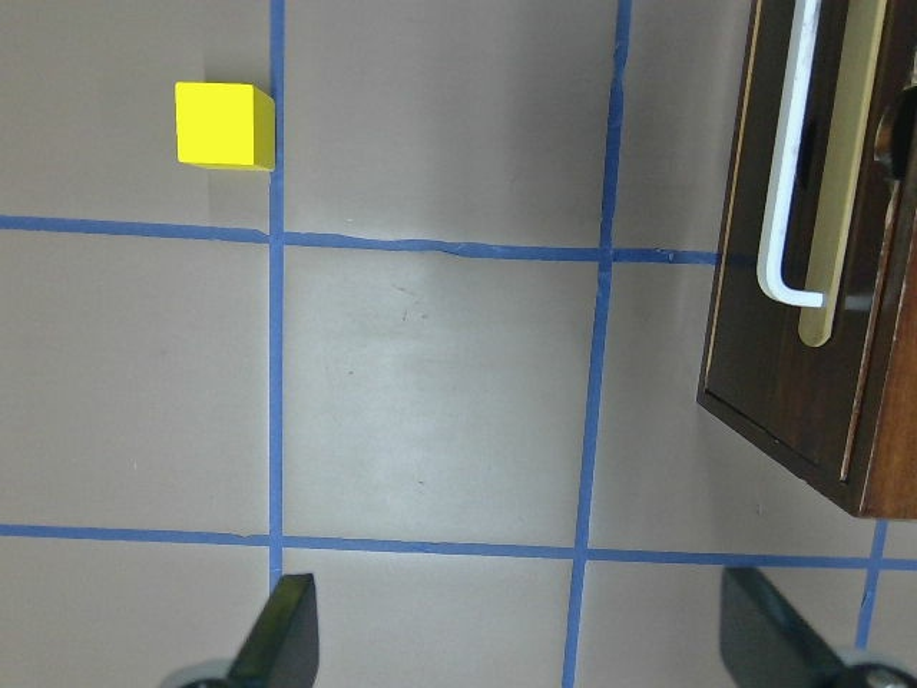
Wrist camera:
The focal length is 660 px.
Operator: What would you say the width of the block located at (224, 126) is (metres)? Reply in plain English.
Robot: The width of the block located at (224, 126) is 0.064m.
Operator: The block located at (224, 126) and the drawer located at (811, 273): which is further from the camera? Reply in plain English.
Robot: Looking at the block located at (224, 126) and the drawer located at (811, 273), the one further back is the block.
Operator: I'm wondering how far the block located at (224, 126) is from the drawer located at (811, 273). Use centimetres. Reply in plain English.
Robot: The drawer located at (811, 273) and the block located at (224, 126) are 35.4cm apart.
